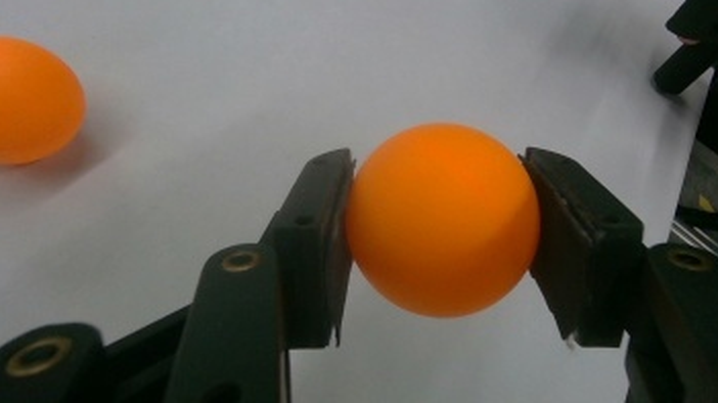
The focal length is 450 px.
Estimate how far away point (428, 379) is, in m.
0.165
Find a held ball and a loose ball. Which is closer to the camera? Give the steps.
Held ball: at (442, 219), depth: about 7.0 cm
Loose ball: at (17, 99), depth: about 13.1 cm
Comparison: 7.0 < 13.1
Closer: held ball
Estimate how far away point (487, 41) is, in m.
0.284
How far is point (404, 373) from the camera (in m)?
0.163
